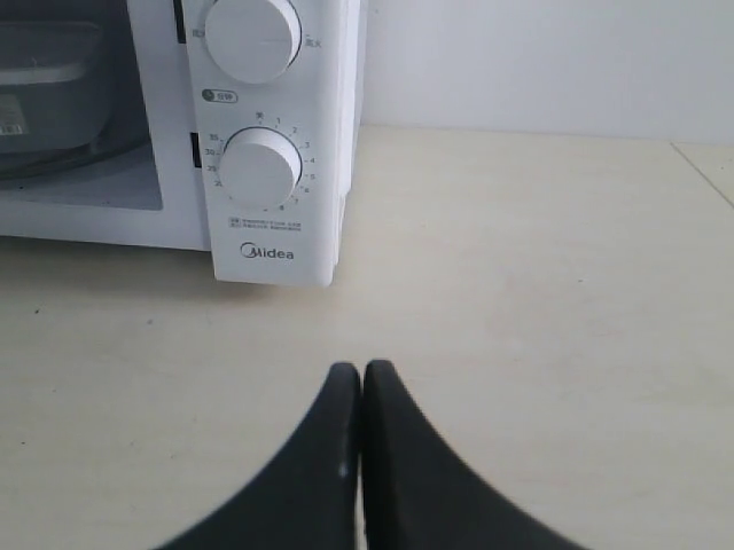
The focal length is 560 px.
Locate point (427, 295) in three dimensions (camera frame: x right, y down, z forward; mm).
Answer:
(46, 34, 420)

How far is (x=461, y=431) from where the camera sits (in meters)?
0.321

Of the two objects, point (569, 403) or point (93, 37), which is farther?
point (93, 37)

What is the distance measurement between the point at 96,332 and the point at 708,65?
66.5 cm

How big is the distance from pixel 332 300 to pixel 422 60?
0.349m

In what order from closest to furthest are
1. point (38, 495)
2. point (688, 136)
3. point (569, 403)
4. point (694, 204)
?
point (38, 495) < point (569, 403) < point (694, 204) < point (688, 136)

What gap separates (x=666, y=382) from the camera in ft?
1.185

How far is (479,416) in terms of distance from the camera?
1.082ft

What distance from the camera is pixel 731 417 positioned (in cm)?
34.0

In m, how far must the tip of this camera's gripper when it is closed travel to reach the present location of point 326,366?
0.241

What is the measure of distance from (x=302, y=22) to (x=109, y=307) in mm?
235

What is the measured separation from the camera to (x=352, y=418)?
92mm

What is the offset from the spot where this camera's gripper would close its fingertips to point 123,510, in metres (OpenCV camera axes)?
(-0.115, 0.093, 0.152)

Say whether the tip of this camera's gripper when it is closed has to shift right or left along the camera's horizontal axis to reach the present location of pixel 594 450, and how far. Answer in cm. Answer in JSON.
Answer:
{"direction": "right", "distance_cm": 12.8}

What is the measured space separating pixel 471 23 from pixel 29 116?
1.423 ft

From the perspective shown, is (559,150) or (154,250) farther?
(559,150)

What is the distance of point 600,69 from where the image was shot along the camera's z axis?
25.11 inches

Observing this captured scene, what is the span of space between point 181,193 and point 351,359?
0.520ft

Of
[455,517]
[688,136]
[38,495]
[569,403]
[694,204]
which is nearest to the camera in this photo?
[455,517]

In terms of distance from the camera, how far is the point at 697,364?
0.375 m

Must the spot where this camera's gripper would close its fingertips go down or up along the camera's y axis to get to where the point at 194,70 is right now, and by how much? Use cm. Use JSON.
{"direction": "up", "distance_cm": 12.8}

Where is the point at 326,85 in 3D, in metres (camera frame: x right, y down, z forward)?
(-0.021, -0.089, 0.307)

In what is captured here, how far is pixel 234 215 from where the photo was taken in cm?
35.4

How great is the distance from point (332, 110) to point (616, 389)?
0.243 metres

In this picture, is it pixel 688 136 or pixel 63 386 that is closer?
pixel 63 386

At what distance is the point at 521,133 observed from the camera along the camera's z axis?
0.685 m

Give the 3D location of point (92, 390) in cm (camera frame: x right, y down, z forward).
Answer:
(-15.8, 8.2, 33.1)
